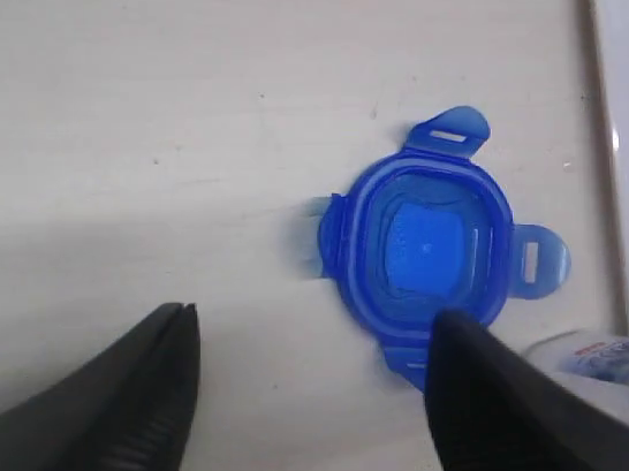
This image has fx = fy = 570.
The container at [627, 364] appears at a camera distance of 21.5 cm.
The range from the camera to the lid at [426, 256] is 24.3 cm.
Point [61, 118] has a depth from the camera of 20.1 cm.
The container at [627, 364] and the lid at [426, 256] are 8.5 cm apart.
Point [73, 199] lies at a distance from point [61, 118] of about 2.9 cm.
